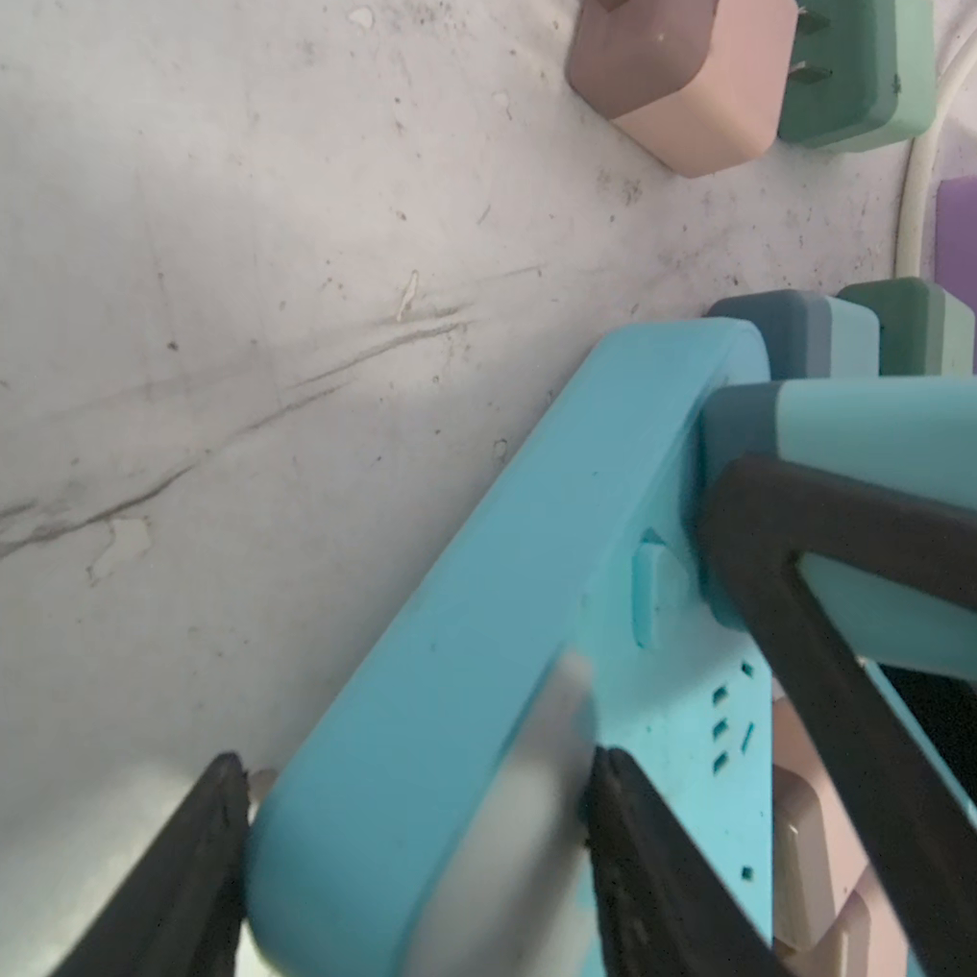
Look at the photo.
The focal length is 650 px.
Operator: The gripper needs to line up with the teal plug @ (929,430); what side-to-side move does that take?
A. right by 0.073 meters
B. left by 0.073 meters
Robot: A
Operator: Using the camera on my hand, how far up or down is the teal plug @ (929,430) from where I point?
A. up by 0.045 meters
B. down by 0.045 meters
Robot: A
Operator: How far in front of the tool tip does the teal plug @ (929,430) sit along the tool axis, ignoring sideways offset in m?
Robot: 0.021 meters
